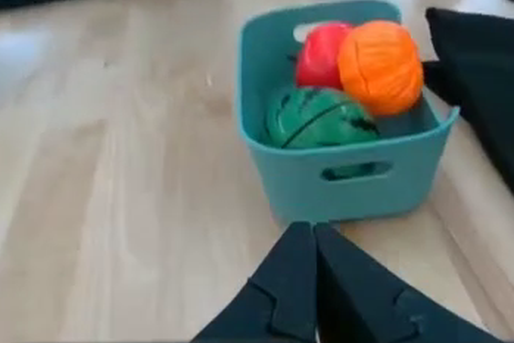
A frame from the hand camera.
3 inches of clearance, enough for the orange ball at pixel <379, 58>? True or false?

True

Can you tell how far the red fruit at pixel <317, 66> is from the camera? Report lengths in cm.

28 centimetres, roughly.

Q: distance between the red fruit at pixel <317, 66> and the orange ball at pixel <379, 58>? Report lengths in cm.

Roughly 5 centimetres in a straight line.

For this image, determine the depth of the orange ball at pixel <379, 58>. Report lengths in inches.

About 10 inches from the camera.

